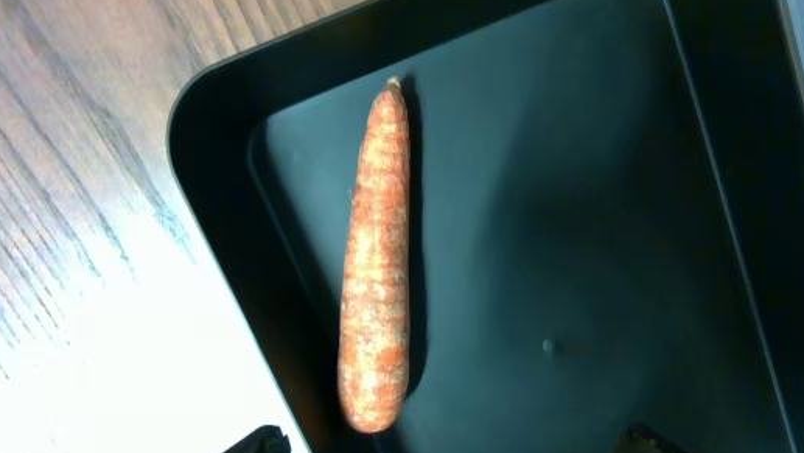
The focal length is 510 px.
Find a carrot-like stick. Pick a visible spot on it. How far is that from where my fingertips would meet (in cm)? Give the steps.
Where the fingertips would meet: pixel (441, 450), depth ≈ 9.5 cm
Carrot-like stick: pixel (375, 265), depth ≈ 17.9 cm
Ahead = object depth - fingertip depth = 17.9 - 9.5 = 8.4 cm
Right of the fingertips ≈ -2.4 cm
Down from the fingertips ≈ -3.6 cm
Total distance = sqrt(ahead^2 + right^2 + down^2) = sqrt(8.4^2 + (-2.4)^2 + (-3.6)^2) = 9.4 cm
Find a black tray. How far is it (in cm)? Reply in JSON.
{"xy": [587, 312], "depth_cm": 20.7}
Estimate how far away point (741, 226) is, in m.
0.200
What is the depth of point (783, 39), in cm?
15.5
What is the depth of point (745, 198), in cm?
19.2
